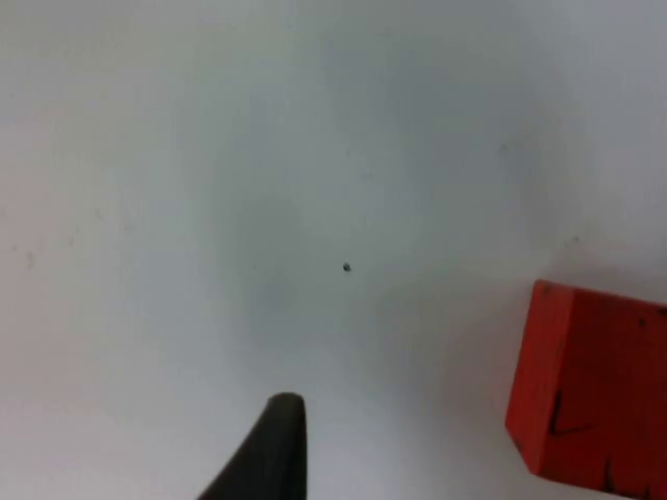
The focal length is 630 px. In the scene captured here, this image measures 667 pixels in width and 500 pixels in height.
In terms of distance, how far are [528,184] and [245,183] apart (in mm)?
95

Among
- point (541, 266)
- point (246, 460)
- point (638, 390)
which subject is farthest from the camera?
point (541, 266)

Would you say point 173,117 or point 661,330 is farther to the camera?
point 173,117

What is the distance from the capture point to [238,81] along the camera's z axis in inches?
8.64

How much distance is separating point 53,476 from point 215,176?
0.123 metres

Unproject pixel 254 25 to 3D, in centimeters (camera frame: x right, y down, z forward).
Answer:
(-2.6, -8.3, 21.9)

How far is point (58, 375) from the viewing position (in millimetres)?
230

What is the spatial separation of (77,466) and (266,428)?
160 mm

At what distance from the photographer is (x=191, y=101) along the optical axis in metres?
0.222

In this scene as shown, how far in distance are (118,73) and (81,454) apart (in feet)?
0.447

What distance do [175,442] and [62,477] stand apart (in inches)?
1.76

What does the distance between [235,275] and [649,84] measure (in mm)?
148

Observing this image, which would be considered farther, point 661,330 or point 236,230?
point 236,230

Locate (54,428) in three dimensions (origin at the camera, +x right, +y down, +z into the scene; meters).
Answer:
(-0.100, 0.058, 0.230)

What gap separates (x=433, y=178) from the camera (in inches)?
8.30

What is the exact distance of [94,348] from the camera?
228 millimetres

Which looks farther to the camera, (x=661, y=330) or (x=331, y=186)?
(x=331, y=186)

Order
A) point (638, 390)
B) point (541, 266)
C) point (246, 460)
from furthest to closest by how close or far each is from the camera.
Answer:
point (541, 266) > point (638, 390) > point (246, 460)

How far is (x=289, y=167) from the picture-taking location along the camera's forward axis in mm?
217

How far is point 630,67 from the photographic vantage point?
0.202m

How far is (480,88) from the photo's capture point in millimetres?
208

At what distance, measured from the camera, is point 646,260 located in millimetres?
202

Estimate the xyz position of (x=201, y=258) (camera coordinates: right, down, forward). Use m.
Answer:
(-0.046, -0.003, 0.222)
